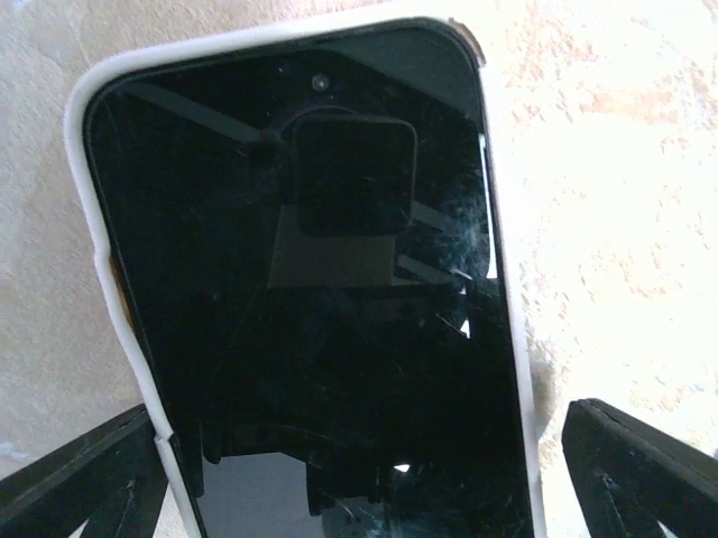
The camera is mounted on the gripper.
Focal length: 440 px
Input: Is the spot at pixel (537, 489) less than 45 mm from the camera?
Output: Nope
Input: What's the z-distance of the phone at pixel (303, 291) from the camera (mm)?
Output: Approximately 88 mm.
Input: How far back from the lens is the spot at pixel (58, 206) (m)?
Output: About 0.086 m from the camera.
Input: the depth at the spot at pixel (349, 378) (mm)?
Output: I'd estimate 92 mm.
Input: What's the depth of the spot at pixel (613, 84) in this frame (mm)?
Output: The spot at pixel (613, 84) sits about 90 mm away.
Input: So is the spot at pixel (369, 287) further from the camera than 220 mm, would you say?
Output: Nope
